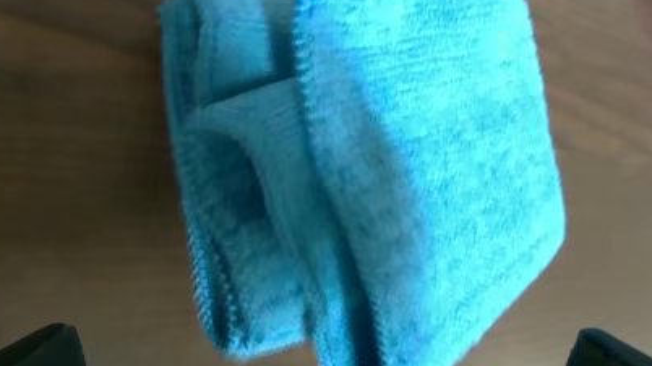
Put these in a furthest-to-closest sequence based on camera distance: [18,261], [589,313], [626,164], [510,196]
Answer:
[626,164], [589,313], [510,196], [18,261]

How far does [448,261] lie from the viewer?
15.1 cm

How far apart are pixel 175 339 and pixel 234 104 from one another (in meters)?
0.07

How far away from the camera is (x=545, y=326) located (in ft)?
0.82

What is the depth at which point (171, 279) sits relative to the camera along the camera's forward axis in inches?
5.90

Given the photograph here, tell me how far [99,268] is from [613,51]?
0.31m

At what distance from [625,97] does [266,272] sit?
28.5cm

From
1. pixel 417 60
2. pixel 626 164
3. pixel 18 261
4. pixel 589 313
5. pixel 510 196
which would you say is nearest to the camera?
pixel 18 261

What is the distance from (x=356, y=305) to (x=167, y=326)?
0.178 feet

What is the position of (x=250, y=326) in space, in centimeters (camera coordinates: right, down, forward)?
(-1.9, 3.6, 13.2)

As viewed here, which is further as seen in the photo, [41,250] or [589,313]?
[589,313]

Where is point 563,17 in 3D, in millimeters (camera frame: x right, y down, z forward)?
(131, -92, 288)

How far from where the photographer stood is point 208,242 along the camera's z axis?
5.18 inches

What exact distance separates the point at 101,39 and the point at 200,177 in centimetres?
5.2

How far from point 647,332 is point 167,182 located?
29.4 cm

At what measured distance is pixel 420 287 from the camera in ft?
0.46

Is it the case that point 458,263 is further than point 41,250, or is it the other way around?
point 458,263

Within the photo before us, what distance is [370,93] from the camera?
0.14 meters

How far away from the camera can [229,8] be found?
0.448 ft

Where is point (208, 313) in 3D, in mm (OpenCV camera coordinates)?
(-31, 34, 139)

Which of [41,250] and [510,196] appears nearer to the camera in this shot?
[41,250]

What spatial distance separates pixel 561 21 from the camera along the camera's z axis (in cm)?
28.6

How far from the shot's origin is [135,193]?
14.6 cm
